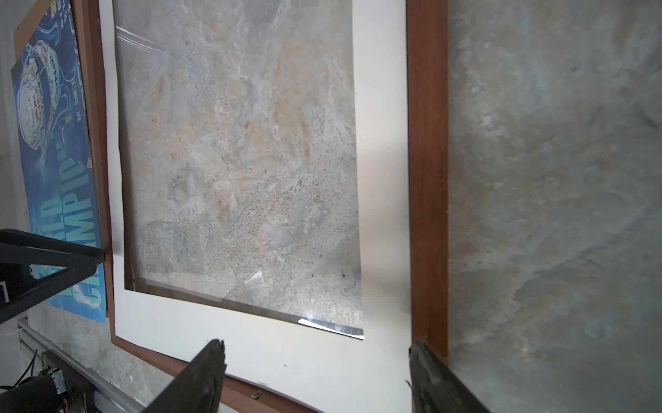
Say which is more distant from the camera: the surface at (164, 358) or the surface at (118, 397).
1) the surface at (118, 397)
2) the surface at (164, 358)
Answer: 1
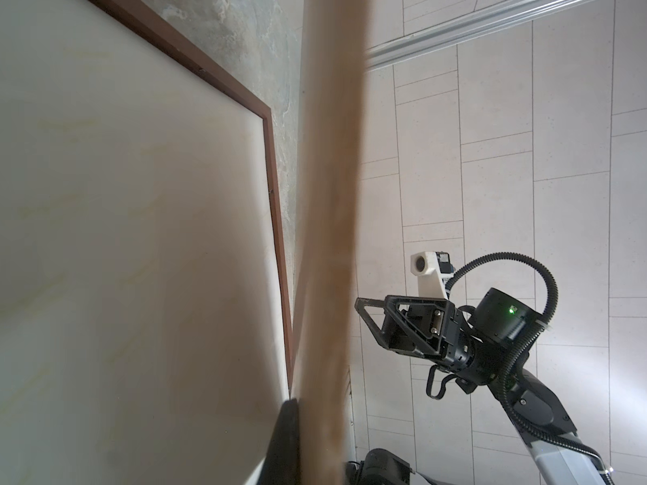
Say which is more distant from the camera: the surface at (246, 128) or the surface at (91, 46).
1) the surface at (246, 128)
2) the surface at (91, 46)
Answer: 1
